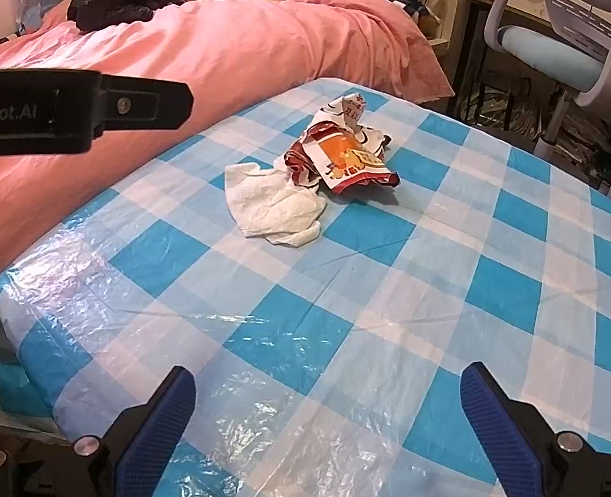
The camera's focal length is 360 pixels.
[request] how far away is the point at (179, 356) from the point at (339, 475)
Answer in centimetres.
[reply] 10.9 centimeters
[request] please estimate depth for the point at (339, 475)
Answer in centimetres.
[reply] 14.9 centimeters
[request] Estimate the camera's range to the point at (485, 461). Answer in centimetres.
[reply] 15.0 centimeters
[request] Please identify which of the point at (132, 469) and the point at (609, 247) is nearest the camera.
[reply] the point at (132, 469)
